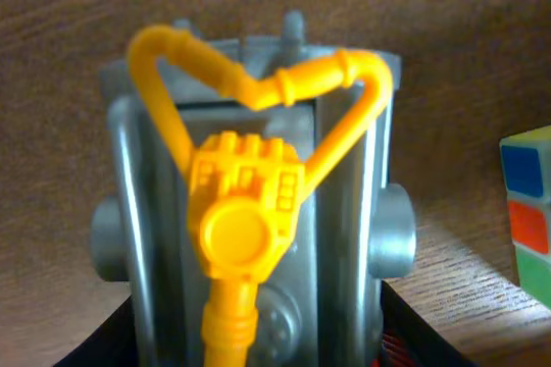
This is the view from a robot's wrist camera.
How far must the jaws travel forward to reach the level of the cube located at <547, 152>, in mm? A rough figure will do.
13 mm
The cube located at <547, 152> right of the gripper?
(A) Yes (B) No
A
